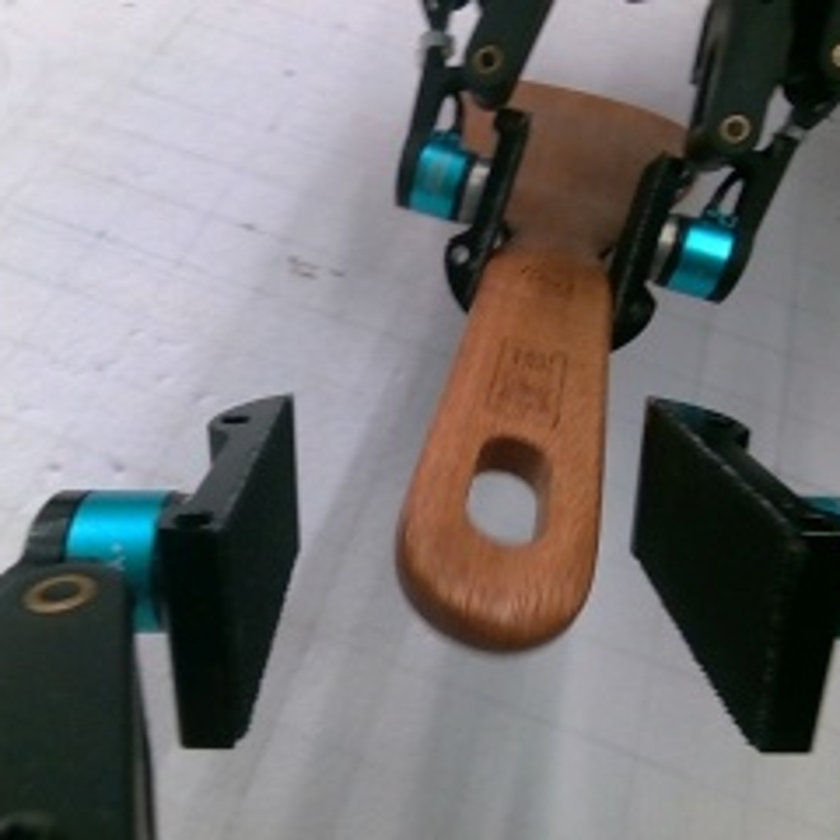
Relative to the camera, the handle sits at a depth of 4 in.
